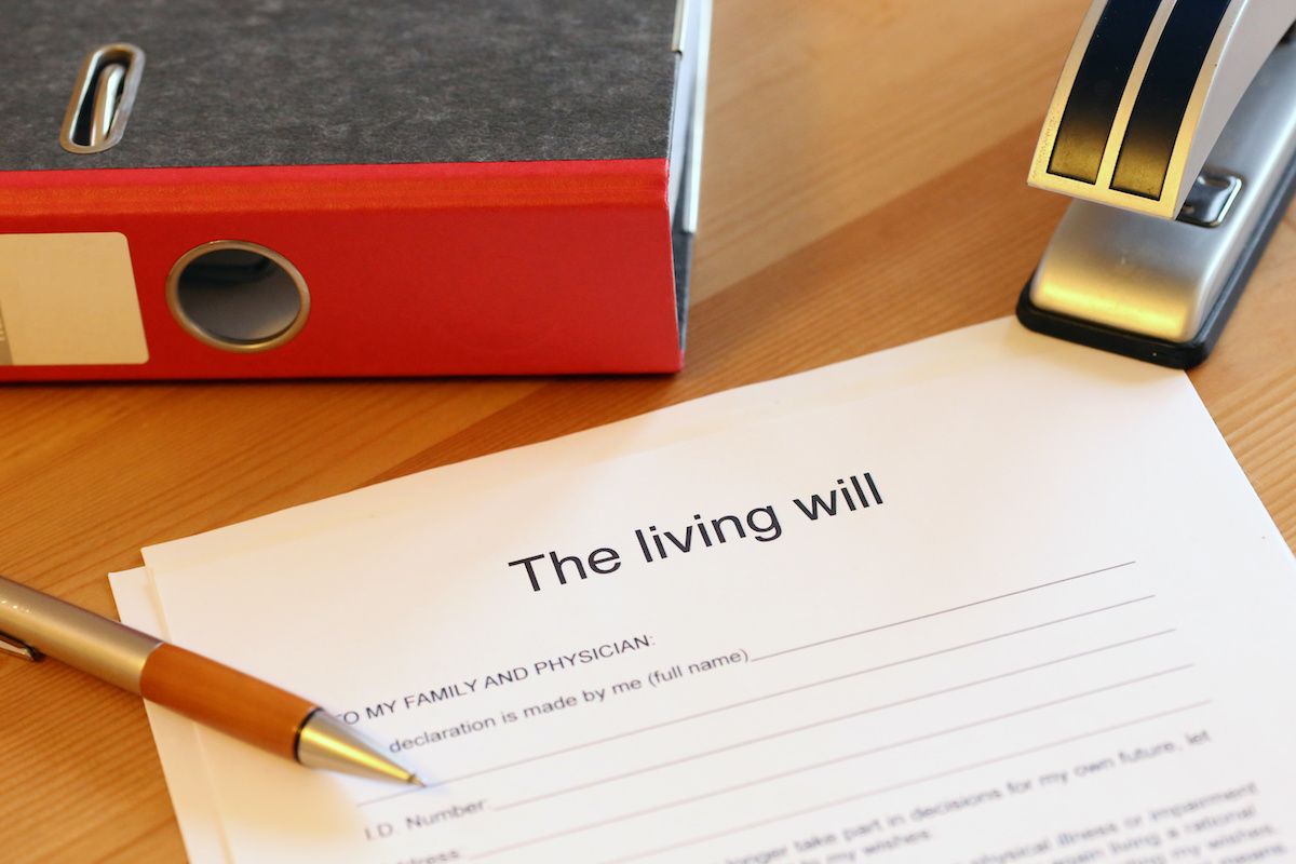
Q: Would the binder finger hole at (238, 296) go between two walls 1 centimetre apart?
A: No
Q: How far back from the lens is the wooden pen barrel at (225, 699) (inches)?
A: 14.5 inches.
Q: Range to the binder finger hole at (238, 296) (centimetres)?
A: 42.3 centimetres or so.
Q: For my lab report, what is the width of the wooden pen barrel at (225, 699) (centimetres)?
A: I'd estimate 1.1 centimetres.
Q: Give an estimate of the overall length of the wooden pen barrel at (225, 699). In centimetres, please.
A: I'd say 3.0 centimetres.
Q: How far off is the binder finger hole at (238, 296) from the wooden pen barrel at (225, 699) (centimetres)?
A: About 9.4 centimetres, straight-line.
